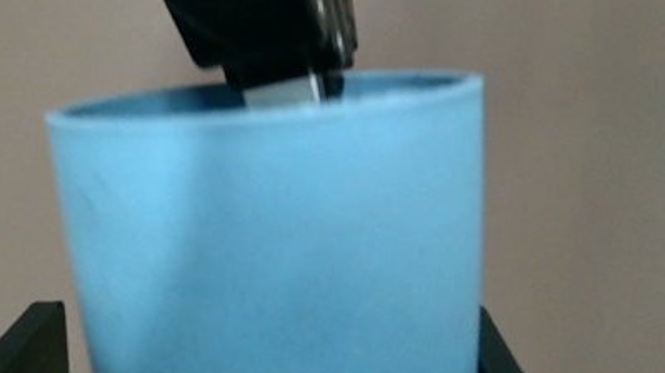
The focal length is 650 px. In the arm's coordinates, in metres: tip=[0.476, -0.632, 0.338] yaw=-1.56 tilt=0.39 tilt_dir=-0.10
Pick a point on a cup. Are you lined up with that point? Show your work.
Cup: pixel (275, 262)
Where the gripper would land: (256, 342)
Error right in the picture: about 0.004 m
Error up in the picture: about 0.016 m
Picture right, in the arm's axes = (cos(yaw), sin(yaw)) = (cos(-1.56), sin(-1.56)) = (0.011, -1.000)
Picture up, in the arm's axes = (-sin(yaw), cos(yaw)) = (1.000, 0.011)
Move = error right * picture right + error up * picture up = 0.004 * (0.011, -1.000) + 0.016 * (1.000, 0.011) = (0.016, -0.004) m
New position = tip + move = (0.476, -0.632) + (0.016, -0.004) = (0.492, -0.636) m
Length of the move = sqrt(0.016^2 + (-0.004)^2) = 0.016 m
Lined up (within 0.02 m)? 0.016 < 0.02, so yes
